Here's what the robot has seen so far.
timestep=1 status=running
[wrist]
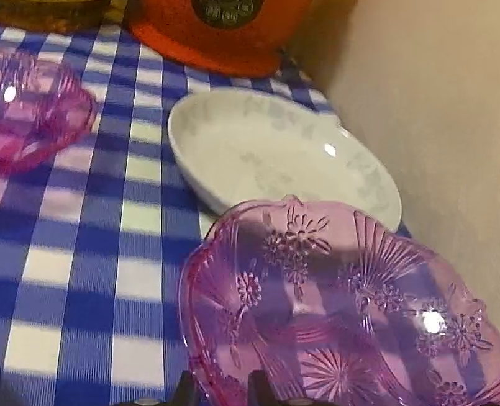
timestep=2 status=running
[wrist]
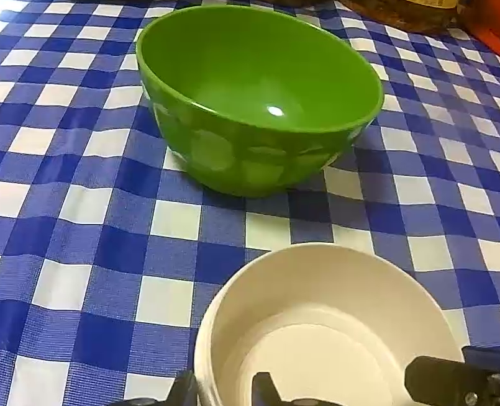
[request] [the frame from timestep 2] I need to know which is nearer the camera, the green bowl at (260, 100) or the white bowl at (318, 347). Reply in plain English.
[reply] Of the green bowl at (260, 100) and the white bowl at (318, 347), the lower depth value goes to the white bowl.
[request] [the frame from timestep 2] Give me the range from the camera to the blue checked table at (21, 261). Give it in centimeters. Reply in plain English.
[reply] The camera sees the blue checked table at (21, 261) at a depth of 22.9 cm.
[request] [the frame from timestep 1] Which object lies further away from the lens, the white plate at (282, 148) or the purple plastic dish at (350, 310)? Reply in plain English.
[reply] Comparing how far the white plate at (282, 148) and the purple plastic dish at (350, 310) are from the camera, the farther is the white plate.
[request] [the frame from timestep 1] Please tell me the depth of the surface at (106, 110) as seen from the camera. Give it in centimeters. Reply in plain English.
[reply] From the lens, the surface at (106, 110) is about 40.0 cm away.
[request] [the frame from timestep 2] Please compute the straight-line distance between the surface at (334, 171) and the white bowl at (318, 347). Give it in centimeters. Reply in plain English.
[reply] A straight line from the surface at (334, 171) to the white bowl at (318, 347) would be 16.2 cm long.
